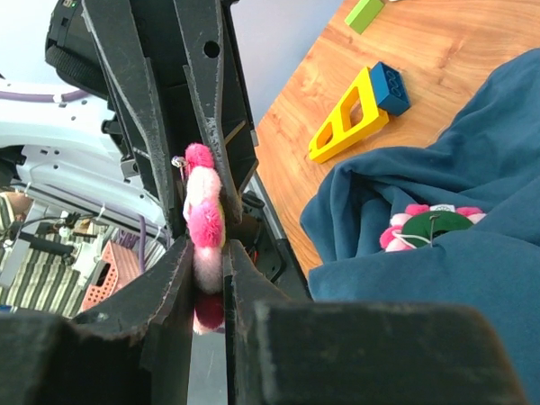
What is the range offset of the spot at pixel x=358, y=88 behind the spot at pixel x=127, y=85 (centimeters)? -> 32
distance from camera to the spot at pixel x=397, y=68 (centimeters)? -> 49
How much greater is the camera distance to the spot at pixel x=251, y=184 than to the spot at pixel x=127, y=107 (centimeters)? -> 52
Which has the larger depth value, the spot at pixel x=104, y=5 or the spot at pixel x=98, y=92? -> spot at pixel x=98, y=92
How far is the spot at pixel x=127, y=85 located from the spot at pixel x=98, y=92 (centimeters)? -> 15
